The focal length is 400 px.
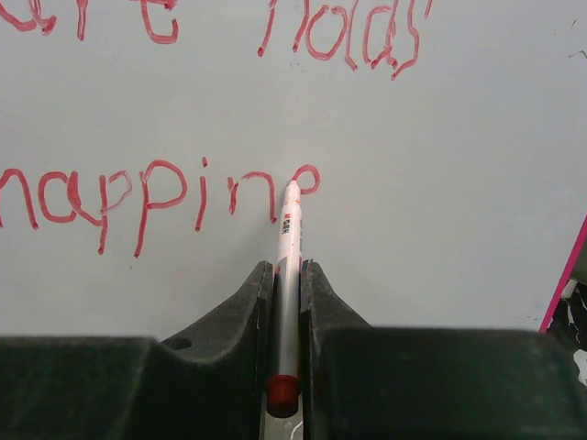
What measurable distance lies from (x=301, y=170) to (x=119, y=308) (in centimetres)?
13.1

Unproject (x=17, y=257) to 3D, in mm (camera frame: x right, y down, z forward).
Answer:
(-143, 19, 211)

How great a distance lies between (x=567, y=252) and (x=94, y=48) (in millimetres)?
298

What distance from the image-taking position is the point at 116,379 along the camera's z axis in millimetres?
34

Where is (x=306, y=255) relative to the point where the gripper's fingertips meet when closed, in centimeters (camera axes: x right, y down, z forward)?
(1.0, 0.1, 8.4)

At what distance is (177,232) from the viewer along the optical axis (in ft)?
0.712

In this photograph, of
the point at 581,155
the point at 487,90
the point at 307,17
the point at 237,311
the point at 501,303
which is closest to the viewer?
the point at 237,311

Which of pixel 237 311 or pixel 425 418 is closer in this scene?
pixel 425 418

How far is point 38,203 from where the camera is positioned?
0.201 meters

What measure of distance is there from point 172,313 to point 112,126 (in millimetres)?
110

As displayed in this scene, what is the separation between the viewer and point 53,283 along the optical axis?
21.9 centimetres

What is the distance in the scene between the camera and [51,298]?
22.2 cm

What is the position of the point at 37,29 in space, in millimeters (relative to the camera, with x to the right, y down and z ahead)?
(-108, -80, 172)

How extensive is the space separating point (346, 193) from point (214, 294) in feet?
0.318

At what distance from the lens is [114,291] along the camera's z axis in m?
0.226

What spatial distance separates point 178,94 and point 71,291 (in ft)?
0.409

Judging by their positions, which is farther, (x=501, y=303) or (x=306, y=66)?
(x=501, y=303)

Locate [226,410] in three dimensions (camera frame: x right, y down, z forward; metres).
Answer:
(-0.010, 0.029, 0.060)

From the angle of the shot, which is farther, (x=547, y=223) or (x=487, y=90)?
(x=547, y=223)

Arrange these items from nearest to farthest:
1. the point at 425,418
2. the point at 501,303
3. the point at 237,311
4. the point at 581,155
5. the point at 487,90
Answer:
the point at 425,418, the point at 237,311, the point at 487,90, the point at 581,155, the point at 501,303

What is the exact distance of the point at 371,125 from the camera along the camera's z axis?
0.207 meters

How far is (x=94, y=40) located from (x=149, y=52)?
0.023m

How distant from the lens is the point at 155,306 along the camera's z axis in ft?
0.766

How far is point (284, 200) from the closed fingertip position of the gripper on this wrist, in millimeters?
63

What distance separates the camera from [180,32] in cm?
17.9

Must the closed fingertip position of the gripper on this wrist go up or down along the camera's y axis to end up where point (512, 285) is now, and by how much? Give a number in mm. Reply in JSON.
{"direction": "down", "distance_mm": 25}

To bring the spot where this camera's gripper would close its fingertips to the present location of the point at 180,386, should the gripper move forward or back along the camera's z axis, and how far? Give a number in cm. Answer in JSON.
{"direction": "back", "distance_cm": 10.2}
